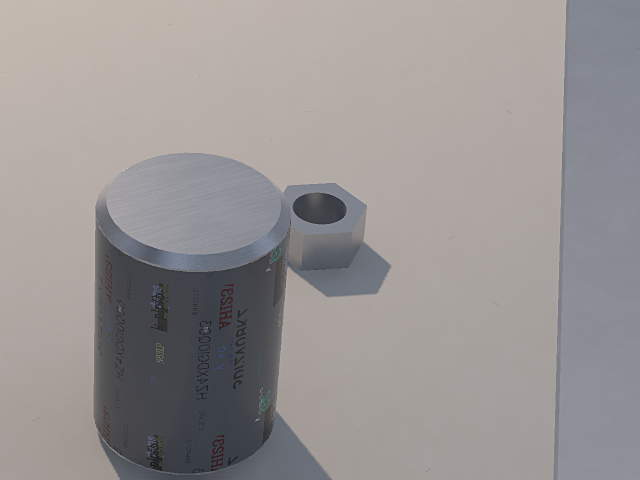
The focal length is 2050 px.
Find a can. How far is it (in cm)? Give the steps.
Location: (188, 311)
Edges: (94, 313), (283, 315)
Size in pixels = sqrt((283 - 94)^2 + (315 - 313)^2) = 189 px
True size ≈ 7.3 cm
Distance = focal length * true size / size in pixels = 2050 * 7.3 / 189 = 79.2 cm
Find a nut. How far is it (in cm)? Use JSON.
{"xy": [324, 226], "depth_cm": 91.9}
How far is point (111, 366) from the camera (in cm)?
79.1
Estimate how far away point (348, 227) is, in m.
0.920
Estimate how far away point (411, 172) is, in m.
0.995
